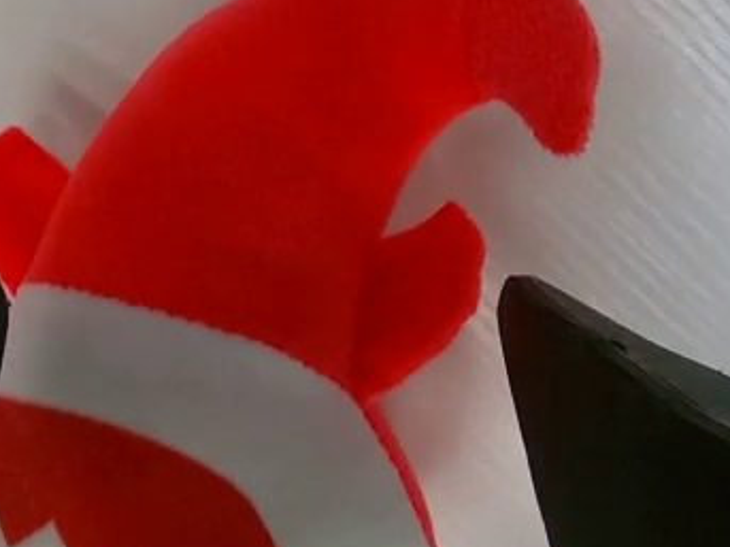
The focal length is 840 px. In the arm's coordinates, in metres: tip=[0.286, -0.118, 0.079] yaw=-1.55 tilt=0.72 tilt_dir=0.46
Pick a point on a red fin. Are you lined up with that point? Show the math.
Red fin: at (422, 288)
Going straight down, the gripper lands at: (269, 272)
Gap right in the image ≈ 0.026 m
Gap up in the image ≈ -0.009 m
Image right, in the arm's axes = (cos(yaw), sin(yaw)) = (cos(-1.55), sin(-1.55)) = (0.021, -1.000)
Image up, in the arm's axes = (-sin(yaw), cos(yaw)) = (1.000, 0.021)
Move = gap right × image right + gap up × image up = 0.026 × (0.021, -1.000) + (-0.009) × (1.000, 0.021) = (-0.008, -0.026) m
Goal = tip + move = (0.286, -0.118) + (-0.008, -0.026) = (0.278, -0.144) m
Distance to move = √((-0.008)² + (-0.026)²) = 0.027 m
Lined up (within 0.02 m)? 0.027 ≥ 0.02, so no
